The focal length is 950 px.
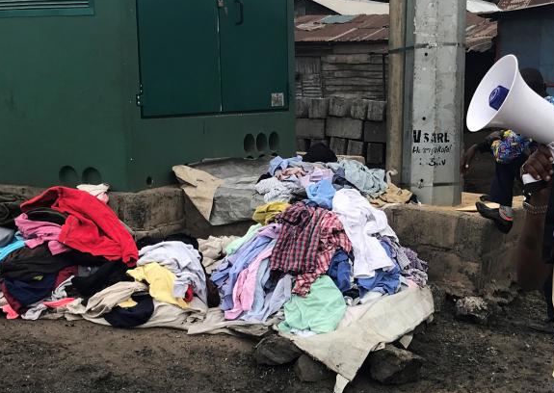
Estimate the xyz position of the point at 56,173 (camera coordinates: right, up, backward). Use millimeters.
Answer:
(-1557, 149, -7030)

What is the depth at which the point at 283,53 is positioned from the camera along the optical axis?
8.09 metres

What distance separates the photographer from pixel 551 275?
2694mm

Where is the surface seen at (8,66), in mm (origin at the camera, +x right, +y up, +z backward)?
(-1904, 910, -7173)

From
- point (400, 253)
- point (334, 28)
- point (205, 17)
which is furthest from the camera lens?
point (334, 28)

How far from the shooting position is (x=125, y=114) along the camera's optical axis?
6650 mm

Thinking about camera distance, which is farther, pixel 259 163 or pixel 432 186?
pixel 259 163

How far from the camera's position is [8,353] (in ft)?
17.6

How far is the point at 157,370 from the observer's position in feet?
16.7

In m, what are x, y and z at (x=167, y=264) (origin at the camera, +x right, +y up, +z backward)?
(-0.68, -0.43, -6.03)

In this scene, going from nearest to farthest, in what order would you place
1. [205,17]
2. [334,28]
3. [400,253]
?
1. [400,253]
2. [205,17]
3. [334,28]

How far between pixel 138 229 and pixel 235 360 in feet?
5.85

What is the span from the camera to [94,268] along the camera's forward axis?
6.10 meters

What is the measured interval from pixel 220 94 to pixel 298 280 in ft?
7.90

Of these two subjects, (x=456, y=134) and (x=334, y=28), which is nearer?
(x=456, y=134)

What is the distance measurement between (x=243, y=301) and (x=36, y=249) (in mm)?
1419

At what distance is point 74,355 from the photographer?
5273mm

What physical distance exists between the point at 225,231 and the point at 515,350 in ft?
7.63

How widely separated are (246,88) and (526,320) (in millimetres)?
2943

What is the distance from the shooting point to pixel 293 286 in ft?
18.2

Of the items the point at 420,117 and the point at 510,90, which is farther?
the point at 420,117

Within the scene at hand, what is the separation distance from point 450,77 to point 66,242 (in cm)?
270

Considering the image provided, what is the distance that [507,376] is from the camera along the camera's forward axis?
522 cm
